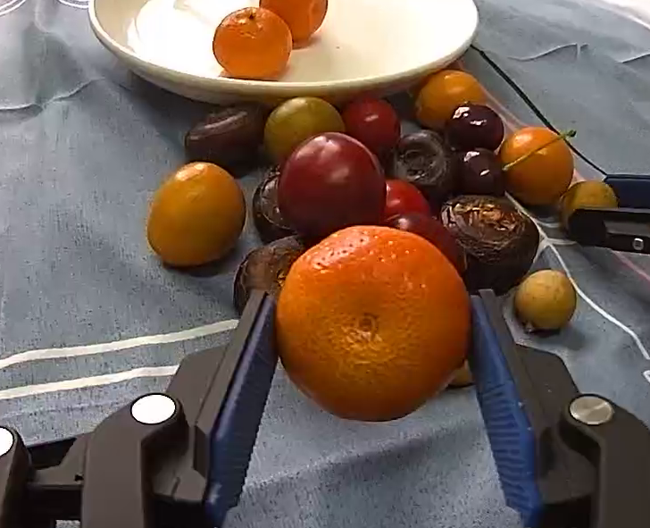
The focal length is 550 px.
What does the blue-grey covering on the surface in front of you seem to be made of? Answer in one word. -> Fabric
Distance of the surface at <291, 247> from the lens? Answer in cm. Round it. Number only. -> 20
Please report the distance between the lens and the white plate at <420, 30>. Answer in cm. Round it. Number only. -> 34
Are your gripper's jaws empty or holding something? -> Holding something
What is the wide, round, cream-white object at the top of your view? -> A plate
